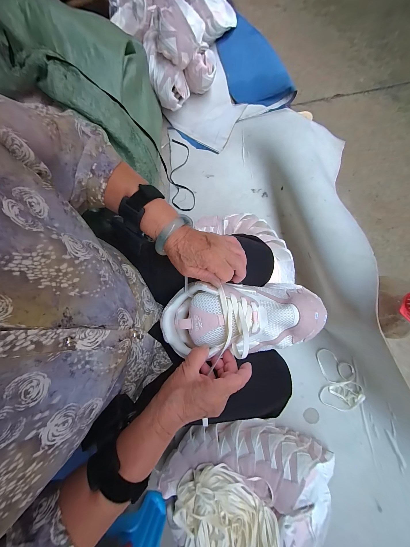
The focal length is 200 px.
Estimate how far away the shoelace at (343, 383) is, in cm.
68.5
